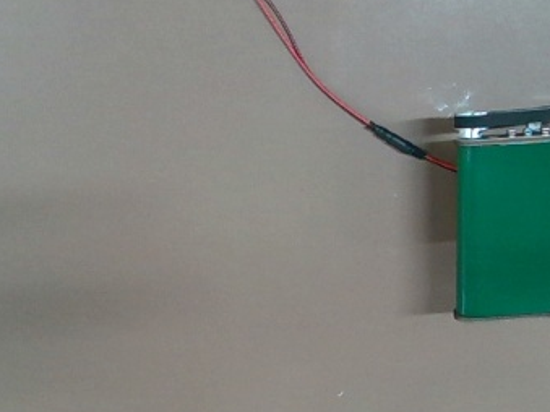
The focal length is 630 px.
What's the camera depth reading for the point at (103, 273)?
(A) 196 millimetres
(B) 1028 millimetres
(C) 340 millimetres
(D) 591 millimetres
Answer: (D)
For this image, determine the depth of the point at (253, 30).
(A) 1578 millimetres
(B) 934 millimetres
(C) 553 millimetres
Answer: (C)
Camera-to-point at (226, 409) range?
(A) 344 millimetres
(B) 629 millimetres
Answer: (B)
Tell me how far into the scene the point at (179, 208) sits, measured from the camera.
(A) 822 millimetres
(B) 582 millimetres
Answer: (B)
